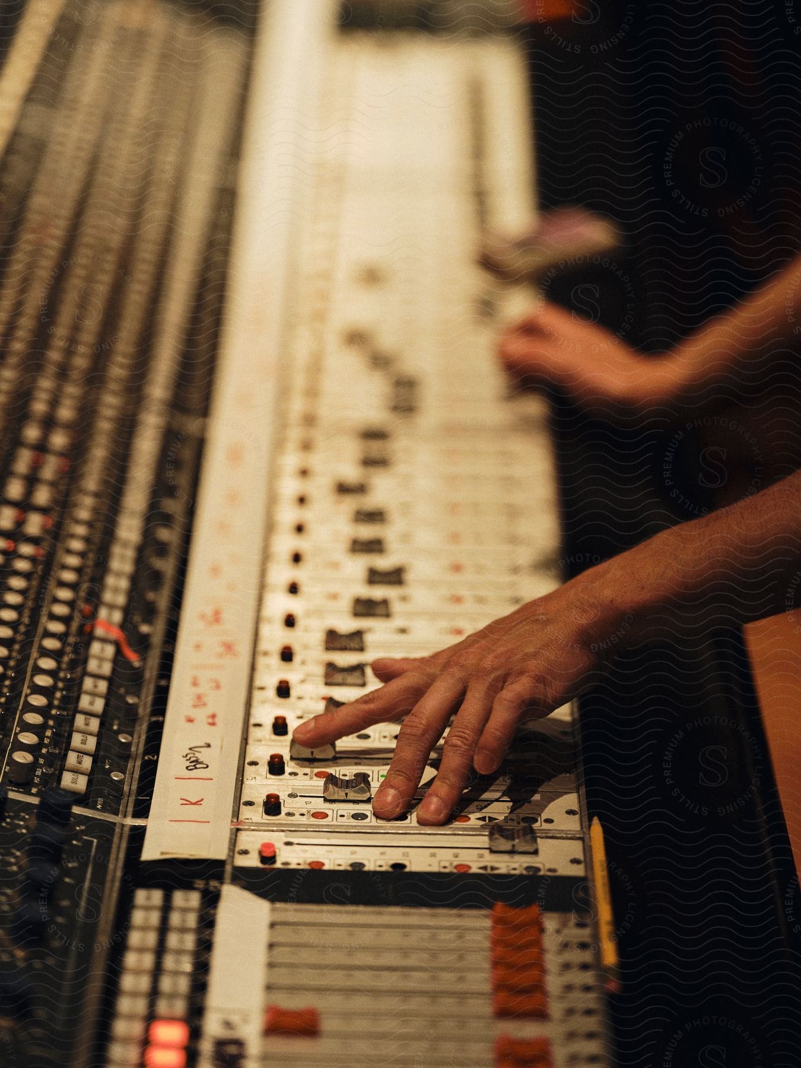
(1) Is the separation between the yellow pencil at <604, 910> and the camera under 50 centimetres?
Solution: no
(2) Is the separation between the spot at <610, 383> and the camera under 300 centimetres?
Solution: yes
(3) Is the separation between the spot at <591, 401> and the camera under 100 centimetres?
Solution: no
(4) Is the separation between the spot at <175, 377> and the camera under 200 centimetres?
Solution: yes
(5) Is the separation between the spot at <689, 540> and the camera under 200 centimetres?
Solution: yes
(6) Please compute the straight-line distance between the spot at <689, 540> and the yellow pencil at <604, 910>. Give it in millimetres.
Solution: The straight-line distance between the spot at <689, 540> and the yellow pencil at <604, 910> is 239 millimetres.
